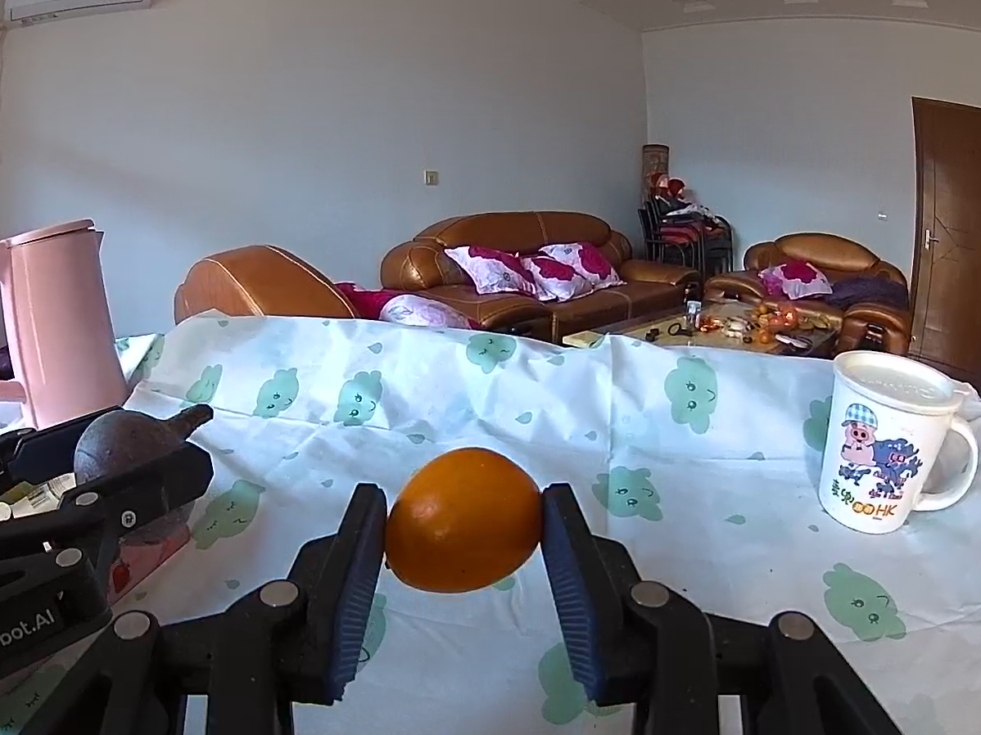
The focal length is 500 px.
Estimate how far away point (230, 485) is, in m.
0.33
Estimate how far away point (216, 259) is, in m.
1.47
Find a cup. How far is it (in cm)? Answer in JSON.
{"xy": [869, 430], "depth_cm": 21.9}
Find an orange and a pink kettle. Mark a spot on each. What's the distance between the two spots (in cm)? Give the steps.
Orange: at (463, 526), depth ~ 10.9 cm
Pink kettle: at (50, 272), depth ~ 38.3 cm
Difference across the image ~ 44.1 cm
Depth difference = 38.3 - 10.9 = 27.4 cm
Distance = sqrt(difference across the image**2 + depth difference**2) = sqrt(44.1**2 + 27.4**2) = 51.9 cm
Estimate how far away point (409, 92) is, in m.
2.74
